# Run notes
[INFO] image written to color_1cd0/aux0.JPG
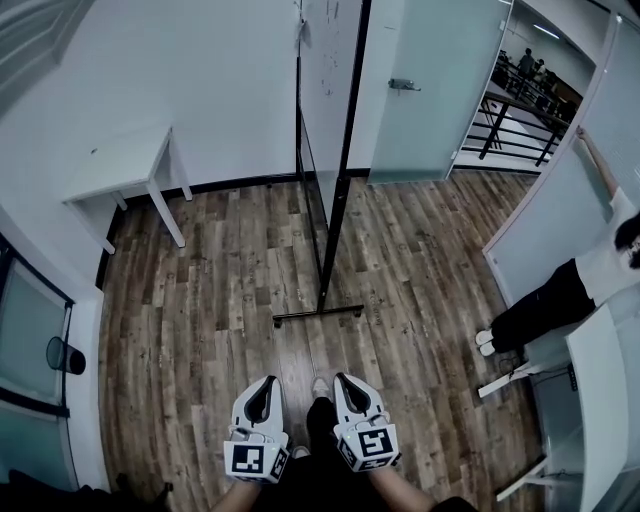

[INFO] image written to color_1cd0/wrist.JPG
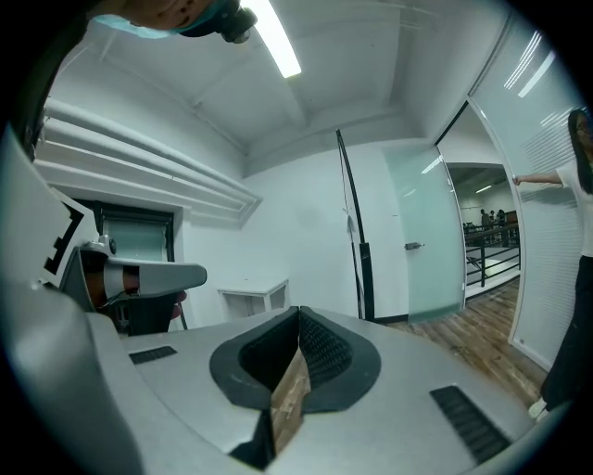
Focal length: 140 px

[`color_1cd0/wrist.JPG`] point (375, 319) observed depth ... 1.59 m.
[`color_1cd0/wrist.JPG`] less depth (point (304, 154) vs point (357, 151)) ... Point (357, 151).
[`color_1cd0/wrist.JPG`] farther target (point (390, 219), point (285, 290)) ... Point (285, 290).
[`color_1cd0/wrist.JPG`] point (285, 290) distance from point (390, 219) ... 1.73 m.
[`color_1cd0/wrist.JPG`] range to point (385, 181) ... 1.58 m.
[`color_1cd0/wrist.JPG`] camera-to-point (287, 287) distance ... 1.98 m.
